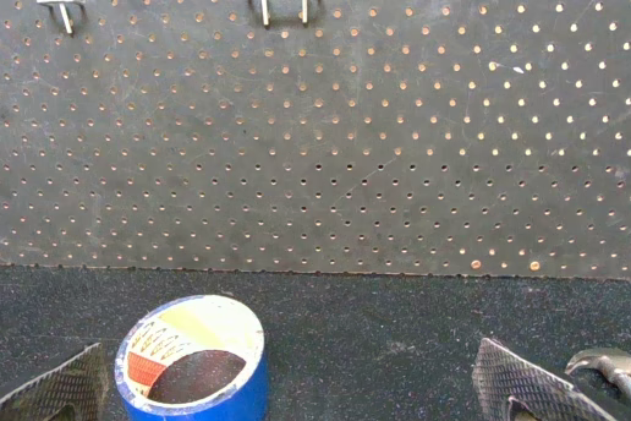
Pointing the fingers straight at the tape roll located at (x=191, y=355) calls for a shift of 78 mm to the left and 154 mm down.
In the tool frame, the hammer located at (x=613, y=361) is offset from the fingertips by 209 mm to the right, 129 mm down and 117 mm forward.
Counting only the direction the gripper points, the tape roll located at (x=191, y=355) is ahead of the jaw tips by 142 mm.
